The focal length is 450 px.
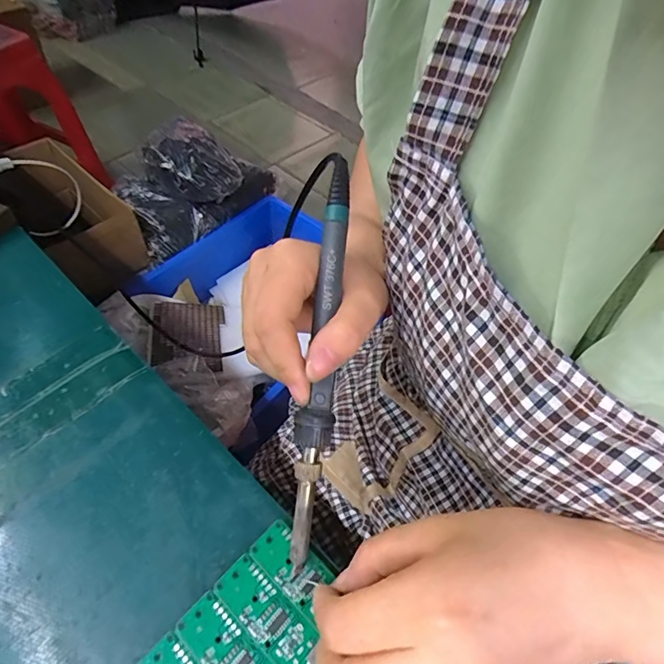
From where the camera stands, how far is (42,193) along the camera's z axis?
58.9cm

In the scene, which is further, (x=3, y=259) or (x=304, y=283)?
(x=3, y=259)

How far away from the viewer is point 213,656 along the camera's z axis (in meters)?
0.20

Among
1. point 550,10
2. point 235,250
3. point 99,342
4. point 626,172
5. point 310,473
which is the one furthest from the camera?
point 235,250

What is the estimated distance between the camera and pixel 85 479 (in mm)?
246

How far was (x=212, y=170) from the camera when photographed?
1.01m

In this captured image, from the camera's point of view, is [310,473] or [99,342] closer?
[310,473]

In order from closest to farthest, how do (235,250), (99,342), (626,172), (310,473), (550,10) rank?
(626,172) < (550,10) < (310,473) < (99,342) < (235,250)

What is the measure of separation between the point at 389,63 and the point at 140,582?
0.954 ft

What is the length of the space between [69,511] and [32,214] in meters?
0.52

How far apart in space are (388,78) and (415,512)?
291mm

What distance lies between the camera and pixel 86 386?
278 millimetres

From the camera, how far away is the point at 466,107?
190 mm

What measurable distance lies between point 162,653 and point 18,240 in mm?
300

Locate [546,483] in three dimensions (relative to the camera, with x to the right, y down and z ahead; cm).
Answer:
(9.1, 6.4, 19.0)

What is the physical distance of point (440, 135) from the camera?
0.642 ft

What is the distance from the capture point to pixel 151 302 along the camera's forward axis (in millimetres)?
902

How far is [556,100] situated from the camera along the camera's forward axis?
16.6 centimetres

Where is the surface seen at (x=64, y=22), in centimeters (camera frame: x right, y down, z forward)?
(-123.1, -142.4, 207.5)

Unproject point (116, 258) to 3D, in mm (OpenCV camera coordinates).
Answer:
(-457, -157, 954)

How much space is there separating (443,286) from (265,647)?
180 millimetres

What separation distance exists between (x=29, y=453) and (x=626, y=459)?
0.950ft

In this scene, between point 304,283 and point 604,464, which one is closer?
point 604,464
